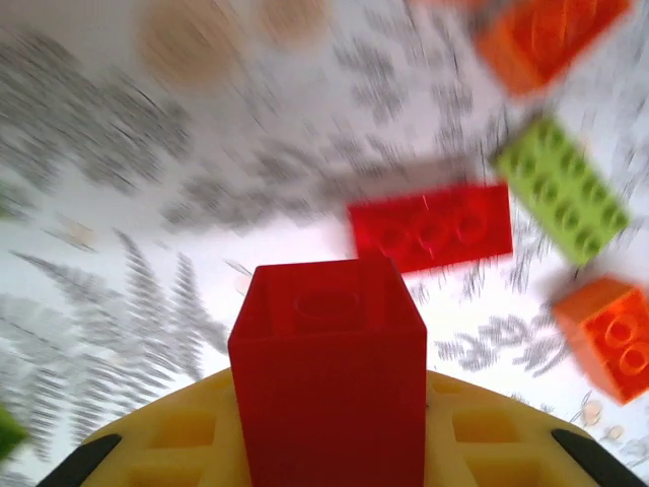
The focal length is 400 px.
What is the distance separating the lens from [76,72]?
6.07 inches

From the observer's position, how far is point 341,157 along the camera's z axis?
169 millimetres

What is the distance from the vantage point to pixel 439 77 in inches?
6.57

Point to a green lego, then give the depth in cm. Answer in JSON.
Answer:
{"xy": [563, 188], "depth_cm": 16.9}

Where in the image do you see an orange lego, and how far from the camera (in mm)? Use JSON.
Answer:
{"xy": [607, 334], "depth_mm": 171}

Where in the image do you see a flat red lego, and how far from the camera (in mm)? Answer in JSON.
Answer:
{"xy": [431, 225], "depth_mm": 156}

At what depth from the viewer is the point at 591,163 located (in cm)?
17.9

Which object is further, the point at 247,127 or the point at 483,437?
the point at 247,127

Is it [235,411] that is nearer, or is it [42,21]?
[235,411]

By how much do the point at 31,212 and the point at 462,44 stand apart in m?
0.193

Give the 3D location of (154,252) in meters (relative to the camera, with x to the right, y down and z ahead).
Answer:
(-0.074, 0.003, 0.169)

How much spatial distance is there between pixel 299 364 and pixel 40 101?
6.36 inches

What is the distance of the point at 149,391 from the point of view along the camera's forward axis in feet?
0.587

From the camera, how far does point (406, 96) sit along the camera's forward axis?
6.58 inches

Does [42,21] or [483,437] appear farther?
[42,21]

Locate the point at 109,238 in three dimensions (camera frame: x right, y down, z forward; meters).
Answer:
(-0.093, -0.002, 0.166)

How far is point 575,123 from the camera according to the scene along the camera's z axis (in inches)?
6.91

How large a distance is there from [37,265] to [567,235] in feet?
0.754

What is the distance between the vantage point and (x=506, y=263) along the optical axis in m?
0.184

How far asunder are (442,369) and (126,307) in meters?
0.148
